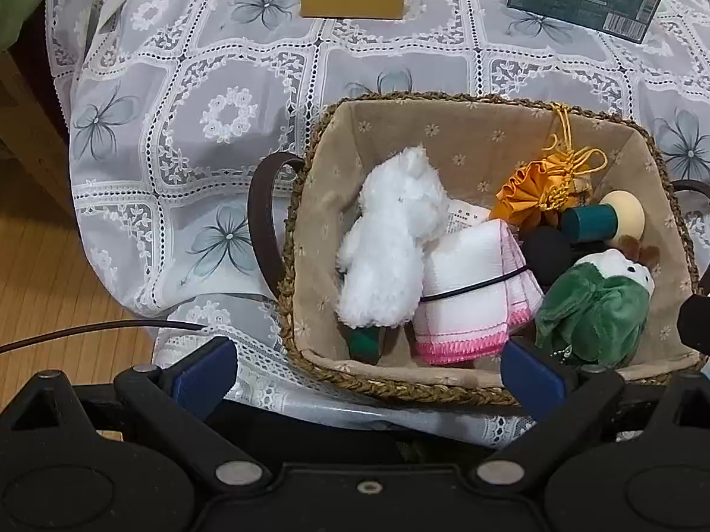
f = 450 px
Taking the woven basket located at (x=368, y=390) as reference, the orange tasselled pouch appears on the right side in the photo.
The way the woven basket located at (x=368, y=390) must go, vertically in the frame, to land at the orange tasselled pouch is up.
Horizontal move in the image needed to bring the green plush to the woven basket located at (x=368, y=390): left.
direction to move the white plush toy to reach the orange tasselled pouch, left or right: right
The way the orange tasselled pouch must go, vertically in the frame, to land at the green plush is down.
